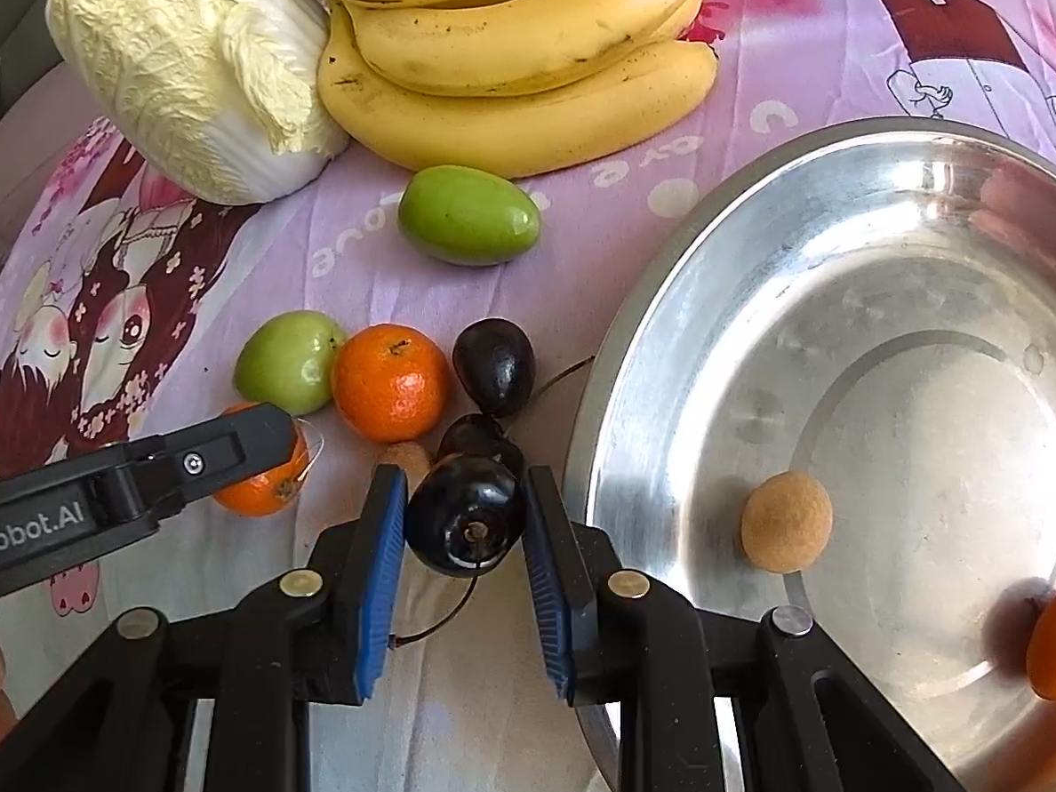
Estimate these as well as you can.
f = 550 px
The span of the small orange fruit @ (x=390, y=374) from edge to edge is 4.1cm.
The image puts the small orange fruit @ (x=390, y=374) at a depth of 17.4cm.
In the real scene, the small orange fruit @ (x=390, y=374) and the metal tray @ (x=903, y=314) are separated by 17.3cm, point to point.
